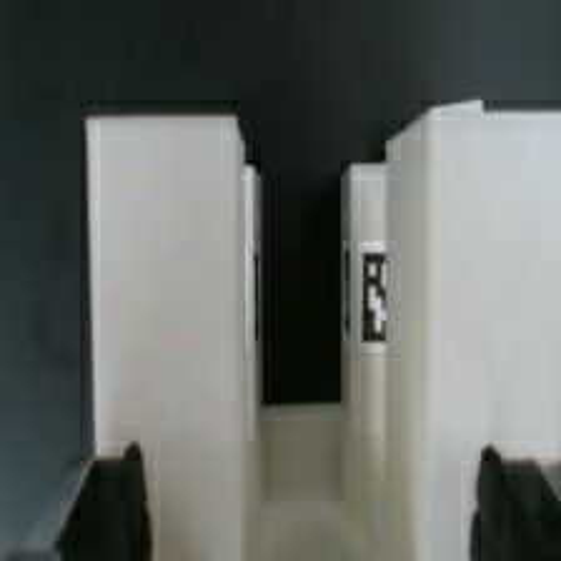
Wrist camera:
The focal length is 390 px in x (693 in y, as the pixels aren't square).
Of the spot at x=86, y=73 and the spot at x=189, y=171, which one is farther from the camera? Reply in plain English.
Looks like the spot at x=86, y=73.

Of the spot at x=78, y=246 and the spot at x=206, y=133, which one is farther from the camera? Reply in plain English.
Looks like the spot at x=78, y=246.

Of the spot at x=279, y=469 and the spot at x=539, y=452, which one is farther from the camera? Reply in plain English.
Looks like the spot at x=279, y=469.

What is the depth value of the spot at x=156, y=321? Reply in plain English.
Roughly 8.9 centimeters from the viewpoint.

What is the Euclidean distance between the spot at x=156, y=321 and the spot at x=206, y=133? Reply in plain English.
Looks like 2.6 centimeters.

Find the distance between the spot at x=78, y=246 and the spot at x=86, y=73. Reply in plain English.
Around 4.4 centimeters, point to point.

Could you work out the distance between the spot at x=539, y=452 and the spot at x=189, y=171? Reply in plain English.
That's roughly 8.2 centimeters.

